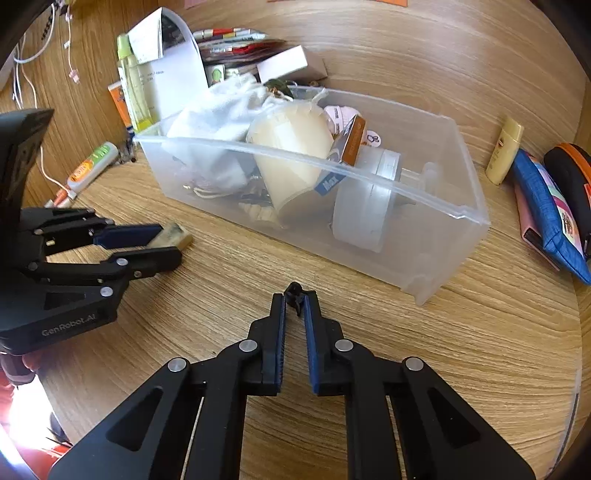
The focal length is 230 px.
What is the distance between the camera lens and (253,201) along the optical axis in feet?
0.47

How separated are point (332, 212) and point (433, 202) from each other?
0.171ft

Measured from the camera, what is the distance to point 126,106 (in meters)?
0.28

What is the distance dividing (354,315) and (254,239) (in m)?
0.09

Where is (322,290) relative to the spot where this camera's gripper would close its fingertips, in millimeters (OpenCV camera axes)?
(18, -8, 11)

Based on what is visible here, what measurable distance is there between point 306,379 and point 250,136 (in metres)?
0.15

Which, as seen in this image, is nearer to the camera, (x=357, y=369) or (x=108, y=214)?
(x=357, y=369)

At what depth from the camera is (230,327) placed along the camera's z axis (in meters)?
0.12

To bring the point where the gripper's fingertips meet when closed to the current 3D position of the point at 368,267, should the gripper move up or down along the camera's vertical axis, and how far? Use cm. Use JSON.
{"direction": "up", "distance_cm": 2.3}

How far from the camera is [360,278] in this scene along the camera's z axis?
0.14 m

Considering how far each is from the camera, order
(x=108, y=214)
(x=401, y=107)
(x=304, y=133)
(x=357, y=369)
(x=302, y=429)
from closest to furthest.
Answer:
(x=357, y=369), (x=302, y=429), (x=304, y=133), (x=401, y=107), (x=108, y=214)

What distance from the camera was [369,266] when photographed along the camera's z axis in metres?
0.13

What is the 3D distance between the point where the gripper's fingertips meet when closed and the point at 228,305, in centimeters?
4.1

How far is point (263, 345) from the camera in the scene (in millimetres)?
79

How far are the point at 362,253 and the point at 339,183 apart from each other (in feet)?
0.16

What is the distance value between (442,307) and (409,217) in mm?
81

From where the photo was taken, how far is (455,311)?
122 millimetres

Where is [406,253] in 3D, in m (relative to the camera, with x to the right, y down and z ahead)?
(0.060, 0.004, 0.108)

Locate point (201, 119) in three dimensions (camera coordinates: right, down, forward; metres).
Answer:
(-0.068, -0.096, 0.145)

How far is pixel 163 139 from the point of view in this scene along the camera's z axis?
0.439 ft

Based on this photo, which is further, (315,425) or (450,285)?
(450,285)

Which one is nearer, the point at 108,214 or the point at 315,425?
the point at 315,425

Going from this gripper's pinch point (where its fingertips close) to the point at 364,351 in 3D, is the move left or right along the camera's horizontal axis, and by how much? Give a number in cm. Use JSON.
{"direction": "right", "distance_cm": 2.5}

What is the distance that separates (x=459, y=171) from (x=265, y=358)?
0.15m

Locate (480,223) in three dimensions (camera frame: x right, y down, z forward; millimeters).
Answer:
(77, -9, 69)

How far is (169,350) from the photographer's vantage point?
0.11 metres

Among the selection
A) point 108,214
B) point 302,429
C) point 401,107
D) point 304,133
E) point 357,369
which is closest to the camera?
point 357,369
